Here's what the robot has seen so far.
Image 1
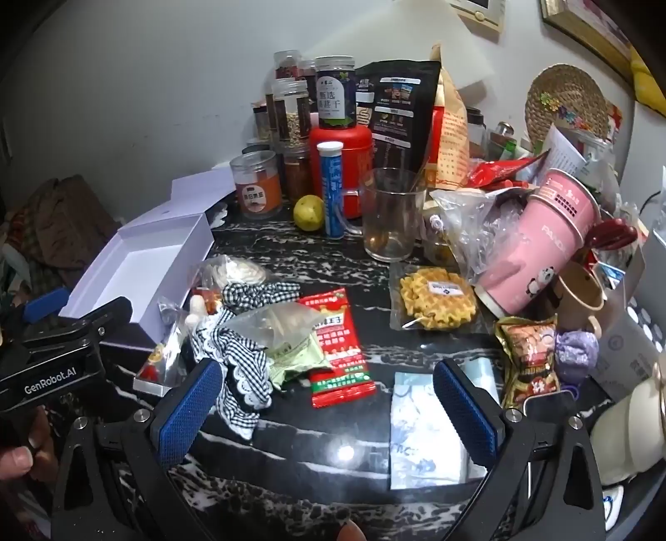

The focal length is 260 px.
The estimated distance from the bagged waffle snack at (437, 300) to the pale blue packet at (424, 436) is 14.1 cm.
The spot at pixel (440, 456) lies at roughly 17.0 cm from the camera.
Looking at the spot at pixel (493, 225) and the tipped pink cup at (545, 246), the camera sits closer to the tipped pink cup at (545, 246).
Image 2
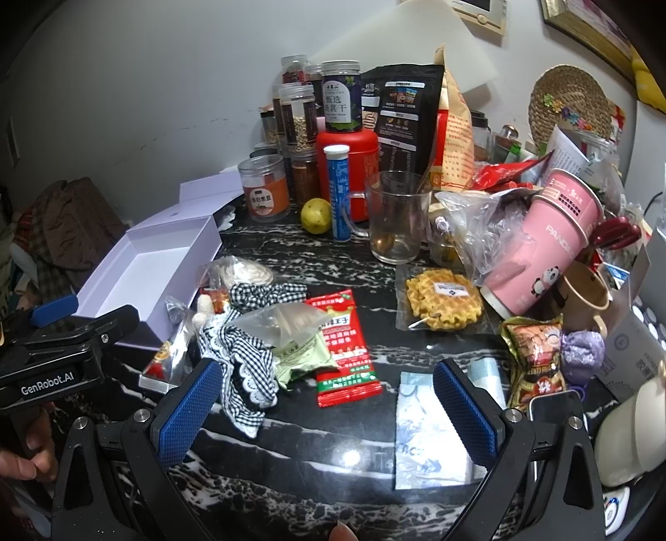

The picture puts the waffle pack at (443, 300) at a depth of 25.6 cm.
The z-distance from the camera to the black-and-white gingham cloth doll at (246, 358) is 19.7 cm.
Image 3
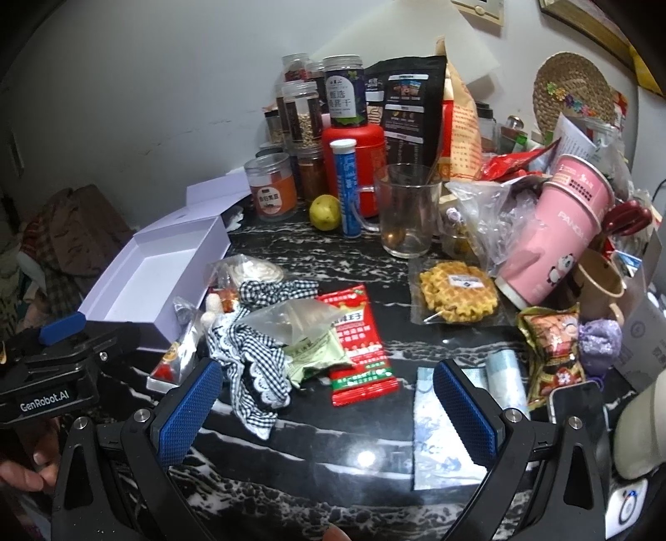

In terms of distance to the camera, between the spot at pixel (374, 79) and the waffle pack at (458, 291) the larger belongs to the spot at pixel (374, 79).
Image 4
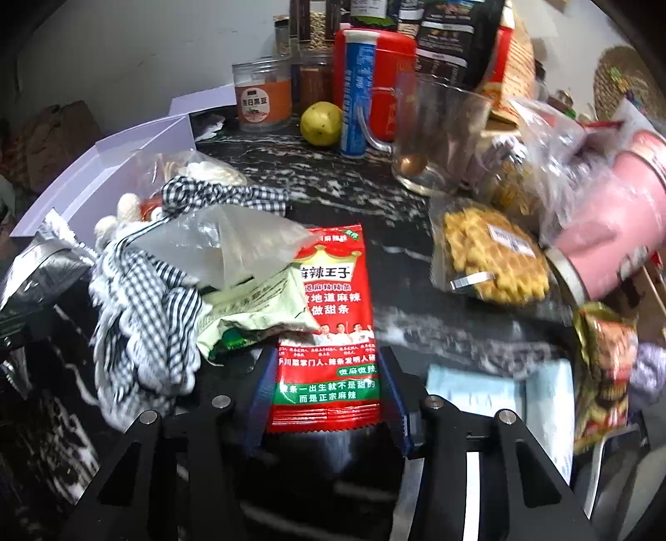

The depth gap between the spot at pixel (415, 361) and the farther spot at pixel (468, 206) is 4.8 cm.
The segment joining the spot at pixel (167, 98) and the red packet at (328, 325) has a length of 79.1 cm.
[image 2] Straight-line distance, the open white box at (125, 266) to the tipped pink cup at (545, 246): 65.9 cm.
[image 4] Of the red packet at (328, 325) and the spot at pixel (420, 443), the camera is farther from the red packet at (328, 325).
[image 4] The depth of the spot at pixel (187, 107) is 40.6 cm.
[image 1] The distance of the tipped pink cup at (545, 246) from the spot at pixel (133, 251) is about 65.9 cm.
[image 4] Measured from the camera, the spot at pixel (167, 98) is 47.1 cm away.
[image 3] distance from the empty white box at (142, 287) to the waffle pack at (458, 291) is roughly 48.1 cm
